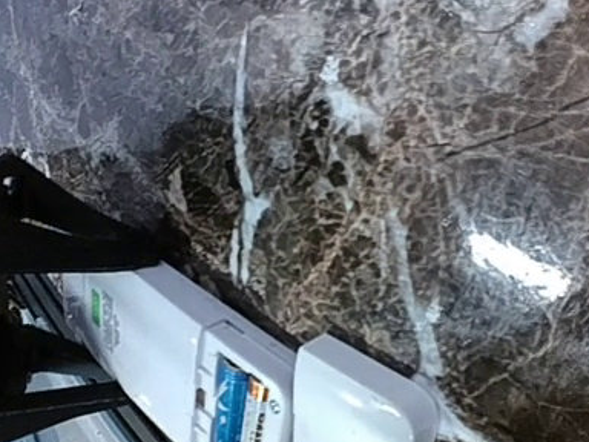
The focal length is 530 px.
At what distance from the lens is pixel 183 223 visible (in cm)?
17.1

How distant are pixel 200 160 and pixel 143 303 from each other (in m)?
0.05

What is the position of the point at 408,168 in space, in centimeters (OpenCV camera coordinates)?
(2.2, -1.0, 10.1)

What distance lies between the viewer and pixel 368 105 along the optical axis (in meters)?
0.10

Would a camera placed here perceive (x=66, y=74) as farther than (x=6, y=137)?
No

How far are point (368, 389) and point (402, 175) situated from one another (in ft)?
0.15

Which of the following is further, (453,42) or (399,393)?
(399,393)

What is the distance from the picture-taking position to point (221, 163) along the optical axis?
0.15m

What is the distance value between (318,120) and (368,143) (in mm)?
15

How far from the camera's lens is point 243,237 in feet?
0.48

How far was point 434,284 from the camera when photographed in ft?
0.33

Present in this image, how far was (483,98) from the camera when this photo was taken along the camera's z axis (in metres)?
0.09

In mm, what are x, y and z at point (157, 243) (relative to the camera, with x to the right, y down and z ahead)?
(-51, 8, 190)

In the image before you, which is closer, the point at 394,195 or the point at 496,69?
the point at 496,69

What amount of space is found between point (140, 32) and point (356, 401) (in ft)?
0.45

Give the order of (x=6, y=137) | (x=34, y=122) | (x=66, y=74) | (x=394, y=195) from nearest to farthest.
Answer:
(x=394, y=195) → (x=66, y=74) → (x=34, y=122) → (x=6, y=137)

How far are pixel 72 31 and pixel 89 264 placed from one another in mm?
117

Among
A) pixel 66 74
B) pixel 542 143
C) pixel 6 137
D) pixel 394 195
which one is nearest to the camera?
pixel 542 143

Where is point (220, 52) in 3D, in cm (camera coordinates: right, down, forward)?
(-2.0, -4.5, 13.7)

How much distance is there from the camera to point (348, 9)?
0.10m

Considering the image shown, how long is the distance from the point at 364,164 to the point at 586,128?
0.05 metres

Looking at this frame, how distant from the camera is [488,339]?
0.309 ft

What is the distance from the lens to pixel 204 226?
0.531 feet
